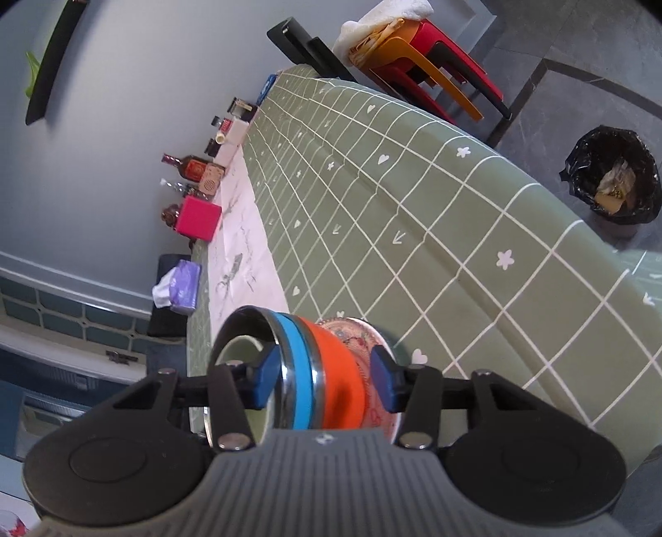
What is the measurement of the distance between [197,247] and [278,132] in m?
0.626

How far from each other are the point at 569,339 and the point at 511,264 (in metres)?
0.066

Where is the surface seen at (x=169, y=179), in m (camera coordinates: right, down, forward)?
(-0.652, -0.410, 1.126)

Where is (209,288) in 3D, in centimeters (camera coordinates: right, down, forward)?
(-31.6, 2.6, 80.3)

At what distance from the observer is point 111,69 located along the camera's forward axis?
751 millimetres

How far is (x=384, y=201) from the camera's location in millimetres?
307

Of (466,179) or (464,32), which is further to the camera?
(464,32)

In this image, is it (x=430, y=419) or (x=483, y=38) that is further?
(x=483, y=38)

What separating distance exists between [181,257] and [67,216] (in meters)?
0.641

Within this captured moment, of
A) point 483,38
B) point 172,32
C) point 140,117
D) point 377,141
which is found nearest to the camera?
point 377,141

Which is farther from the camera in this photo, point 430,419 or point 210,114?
point 210,114

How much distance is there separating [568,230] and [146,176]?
135.7 cm

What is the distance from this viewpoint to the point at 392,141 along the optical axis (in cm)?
32.0

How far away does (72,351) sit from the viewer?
1663 mm

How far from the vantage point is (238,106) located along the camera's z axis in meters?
0.979

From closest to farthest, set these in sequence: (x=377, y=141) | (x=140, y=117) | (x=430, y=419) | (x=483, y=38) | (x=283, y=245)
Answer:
(x=430, y=419) < (x=377, y=141) < (x=283, y=245) < (x=140, y=117) < (x=483, y=38)

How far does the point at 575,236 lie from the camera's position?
14.5cm

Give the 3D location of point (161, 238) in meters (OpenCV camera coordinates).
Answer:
(-0.759, -0.187, 1.286)

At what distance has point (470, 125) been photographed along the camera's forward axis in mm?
1109

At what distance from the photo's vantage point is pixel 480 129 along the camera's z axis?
106.1 cm

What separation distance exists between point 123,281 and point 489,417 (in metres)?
1.705

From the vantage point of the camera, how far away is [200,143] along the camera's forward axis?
3.531ft

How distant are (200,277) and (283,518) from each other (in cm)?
98.1
